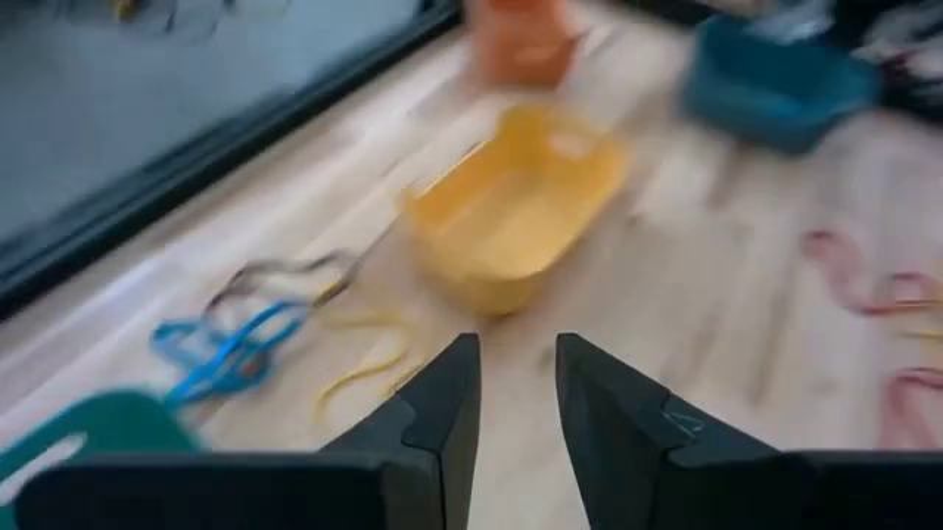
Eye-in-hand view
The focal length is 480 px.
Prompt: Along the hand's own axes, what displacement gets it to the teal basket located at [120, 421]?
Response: 170 millimetres left, then 81 millimetres down, then 79 millimetres forward

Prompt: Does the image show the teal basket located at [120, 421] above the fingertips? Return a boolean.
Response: False

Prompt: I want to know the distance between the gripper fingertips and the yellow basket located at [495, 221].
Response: Around 255 millimetres

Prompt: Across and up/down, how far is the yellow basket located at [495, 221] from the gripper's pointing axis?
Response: 4 millimetres right, then 33 millimetres down

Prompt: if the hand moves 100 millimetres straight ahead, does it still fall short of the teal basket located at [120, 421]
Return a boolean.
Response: False

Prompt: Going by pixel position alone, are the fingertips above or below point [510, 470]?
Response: Above

